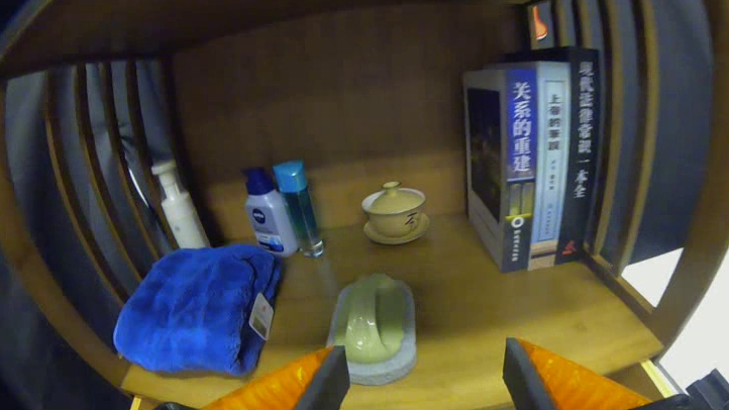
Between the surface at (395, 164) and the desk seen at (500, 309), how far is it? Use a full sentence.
distance from the desk seen at (500, 309) to the surface at (395, 164) is roughly 29.0 centimetres
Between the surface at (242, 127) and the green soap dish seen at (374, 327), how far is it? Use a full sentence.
distance from the green soap dish seen at (374, 327) to the surface at (242, 127) is roughly 39.2 centimetres
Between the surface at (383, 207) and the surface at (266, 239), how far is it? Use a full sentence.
distance from the surface at (266, 239) to the surface at (383, 207) is roughly 18.2 centimetres
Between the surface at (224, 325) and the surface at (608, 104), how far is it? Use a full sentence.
distance from the surface at (608, 104) to the surface at (224, 325) is roughly 43.5 centimetres
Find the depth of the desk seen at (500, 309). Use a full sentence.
Looking through the camera, the desk seen at (500, 309) is about 29.5 centimetres away.
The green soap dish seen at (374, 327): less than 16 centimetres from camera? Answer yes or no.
no
